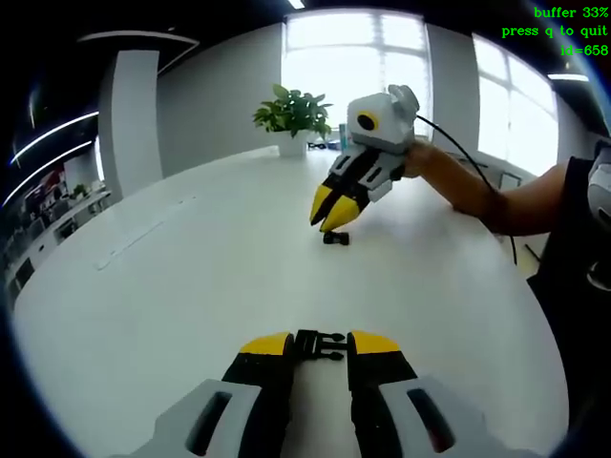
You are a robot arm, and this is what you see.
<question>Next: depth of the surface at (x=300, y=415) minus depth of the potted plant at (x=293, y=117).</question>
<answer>About -26.6 inches.</answer>
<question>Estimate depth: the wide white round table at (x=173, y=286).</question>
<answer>About 6.6 inches.</answer>
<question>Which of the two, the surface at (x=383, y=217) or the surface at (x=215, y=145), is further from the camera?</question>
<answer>The surface at (x=215, y=145).</answer>
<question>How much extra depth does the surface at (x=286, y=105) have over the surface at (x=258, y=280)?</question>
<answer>About 22.8 inches.</answer>
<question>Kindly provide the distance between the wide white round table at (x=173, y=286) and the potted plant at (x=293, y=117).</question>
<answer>About 32.6 inches.</answer>
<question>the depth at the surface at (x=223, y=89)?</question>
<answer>About 74.4 inches.</answer>
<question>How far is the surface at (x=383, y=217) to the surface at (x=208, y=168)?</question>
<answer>About 33.0 inches.</answer>
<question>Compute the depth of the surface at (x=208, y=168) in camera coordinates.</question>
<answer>About 31.5 inches.</answer>
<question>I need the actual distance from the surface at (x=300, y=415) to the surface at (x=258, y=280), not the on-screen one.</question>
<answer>About 4.9 inches.</answer>
